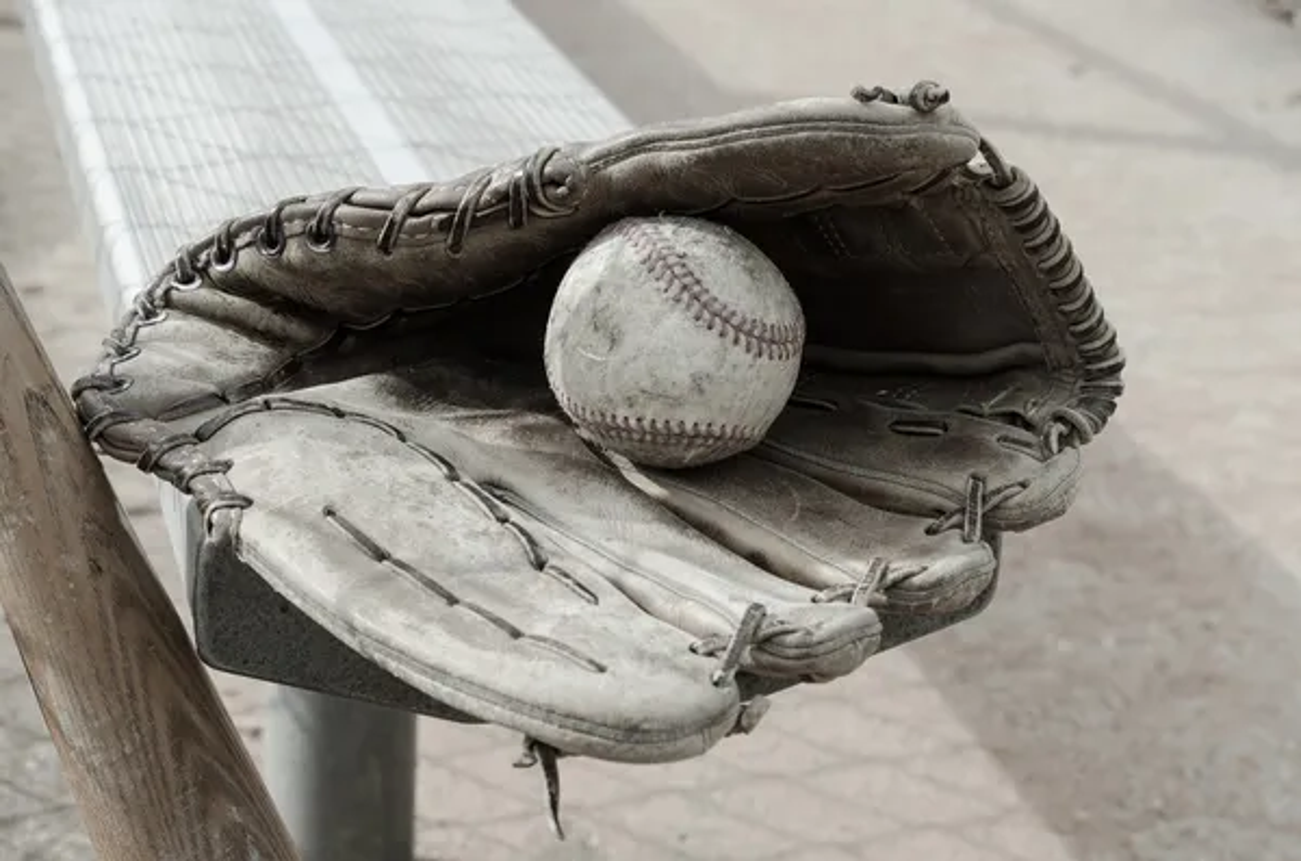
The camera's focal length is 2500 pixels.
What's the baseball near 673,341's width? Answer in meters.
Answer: roughly 0.072 meters
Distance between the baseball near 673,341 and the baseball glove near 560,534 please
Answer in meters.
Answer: roughly 0.064 meters
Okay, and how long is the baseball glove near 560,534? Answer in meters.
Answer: roughly 0.295 meters
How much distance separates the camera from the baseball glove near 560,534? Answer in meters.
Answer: roughly 0.710 meters
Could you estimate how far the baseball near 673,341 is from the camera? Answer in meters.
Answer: roughly 0.704 meters
